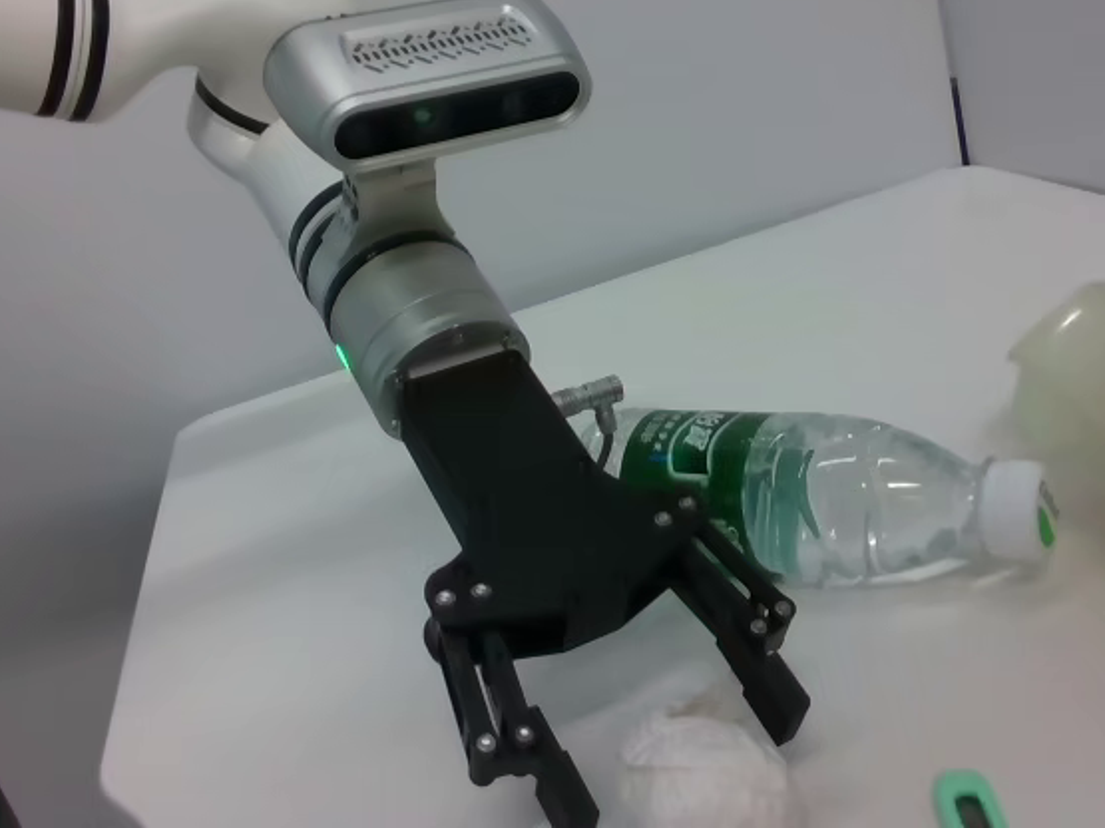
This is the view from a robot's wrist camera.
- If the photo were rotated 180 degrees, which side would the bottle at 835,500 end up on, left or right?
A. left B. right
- A
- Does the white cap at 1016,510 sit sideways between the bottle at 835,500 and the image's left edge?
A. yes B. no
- B
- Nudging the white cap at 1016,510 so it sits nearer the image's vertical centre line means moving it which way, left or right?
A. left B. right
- A
